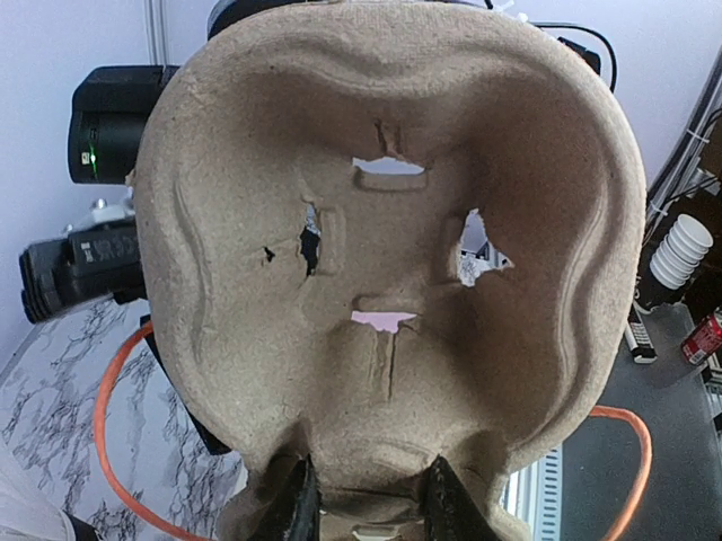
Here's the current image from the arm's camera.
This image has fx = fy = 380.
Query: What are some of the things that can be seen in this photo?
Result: Molded cardboard holder, red can, stacked white cups, orange cord
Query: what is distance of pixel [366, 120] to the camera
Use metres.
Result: 0.068m.
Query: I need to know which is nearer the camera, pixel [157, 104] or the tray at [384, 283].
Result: Pixel [157, 104].
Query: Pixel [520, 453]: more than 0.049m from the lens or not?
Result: Yep.
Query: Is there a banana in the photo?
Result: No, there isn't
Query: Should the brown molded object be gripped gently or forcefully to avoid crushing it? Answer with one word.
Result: Gently
